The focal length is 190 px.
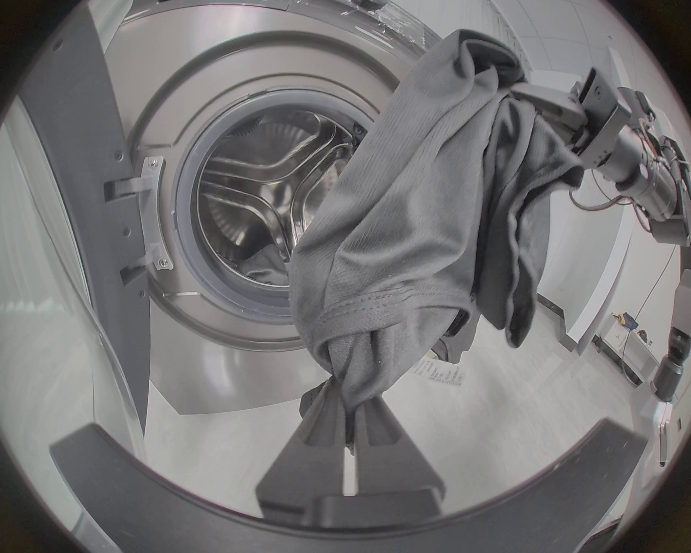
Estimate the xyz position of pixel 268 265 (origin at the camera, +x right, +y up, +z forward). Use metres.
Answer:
(-0.158, 0.023, 0.373)

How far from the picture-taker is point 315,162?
17.73 inches

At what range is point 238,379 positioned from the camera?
12.01 inches

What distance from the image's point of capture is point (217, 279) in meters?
0.220

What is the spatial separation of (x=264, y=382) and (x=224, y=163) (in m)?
0.509

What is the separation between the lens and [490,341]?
0.814 meters

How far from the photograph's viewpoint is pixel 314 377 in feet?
1.333

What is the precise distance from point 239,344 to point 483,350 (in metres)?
1.006

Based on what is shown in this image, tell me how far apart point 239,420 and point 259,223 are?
500 millimetres

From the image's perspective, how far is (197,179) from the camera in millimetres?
152

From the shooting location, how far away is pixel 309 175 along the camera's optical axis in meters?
0.456

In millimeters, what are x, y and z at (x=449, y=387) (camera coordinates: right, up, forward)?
(366, -387, 542)

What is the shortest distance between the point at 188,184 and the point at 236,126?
0.259 feet

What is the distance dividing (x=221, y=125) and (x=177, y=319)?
0.810 ft

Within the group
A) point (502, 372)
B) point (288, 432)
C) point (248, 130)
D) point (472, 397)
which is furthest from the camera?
point (502, 372)

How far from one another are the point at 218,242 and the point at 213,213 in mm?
82

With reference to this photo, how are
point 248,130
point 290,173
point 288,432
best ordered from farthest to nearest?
1. point 290,173
2. point 288,432
3. point 248,130

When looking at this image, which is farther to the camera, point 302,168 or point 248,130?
point 302,168

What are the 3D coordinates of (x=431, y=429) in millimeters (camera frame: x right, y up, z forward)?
(244, -430, 403)

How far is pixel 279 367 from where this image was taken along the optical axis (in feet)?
1.109

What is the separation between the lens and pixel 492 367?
2.124ft

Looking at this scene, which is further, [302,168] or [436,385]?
[436,385]

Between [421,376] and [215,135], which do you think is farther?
[421,376]
